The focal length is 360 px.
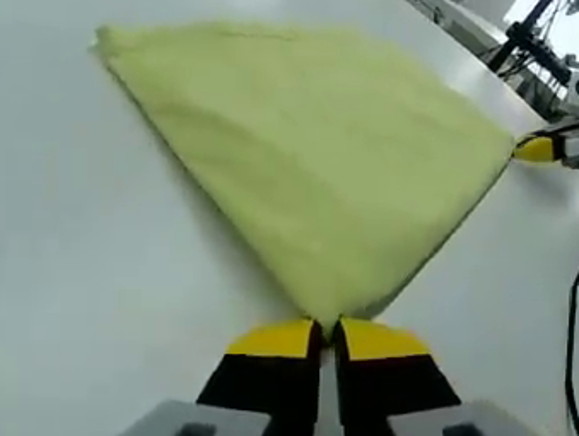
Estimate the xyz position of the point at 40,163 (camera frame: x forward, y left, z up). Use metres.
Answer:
(0.121, 0.103, 0.018)

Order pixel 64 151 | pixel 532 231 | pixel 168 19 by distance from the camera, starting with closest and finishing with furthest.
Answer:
pixel 64 151
pixel 168 19
pixel 532 231

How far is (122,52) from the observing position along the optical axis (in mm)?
178

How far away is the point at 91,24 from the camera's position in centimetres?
18.7

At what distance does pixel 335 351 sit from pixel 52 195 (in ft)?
0.388

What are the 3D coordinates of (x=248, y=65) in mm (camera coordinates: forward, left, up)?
(220, 28, 98)

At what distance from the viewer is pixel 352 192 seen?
0.182 m

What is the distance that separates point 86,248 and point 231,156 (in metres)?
0.077

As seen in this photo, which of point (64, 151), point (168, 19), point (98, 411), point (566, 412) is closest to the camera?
point (98, 411)

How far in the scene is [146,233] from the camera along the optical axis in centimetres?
12.9

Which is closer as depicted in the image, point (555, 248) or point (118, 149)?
point (118, 149)

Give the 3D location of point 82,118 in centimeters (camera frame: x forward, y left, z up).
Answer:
(14.4, 9.8, 4.2)

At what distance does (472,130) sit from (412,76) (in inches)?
3.43

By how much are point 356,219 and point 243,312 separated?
0.237ft

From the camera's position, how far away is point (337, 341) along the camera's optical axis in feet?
0.372

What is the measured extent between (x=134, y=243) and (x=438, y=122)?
0.273 meters

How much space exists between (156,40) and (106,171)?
0.111 m

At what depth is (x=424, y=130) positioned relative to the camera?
0.271 m

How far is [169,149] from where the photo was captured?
0.157 meters

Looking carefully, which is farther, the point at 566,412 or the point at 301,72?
the point at 301,72

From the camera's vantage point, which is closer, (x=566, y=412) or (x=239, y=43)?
(x=566, y=412)

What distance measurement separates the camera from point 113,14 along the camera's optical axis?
20.3cm

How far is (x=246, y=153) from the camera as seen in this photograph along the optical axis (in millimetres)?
165
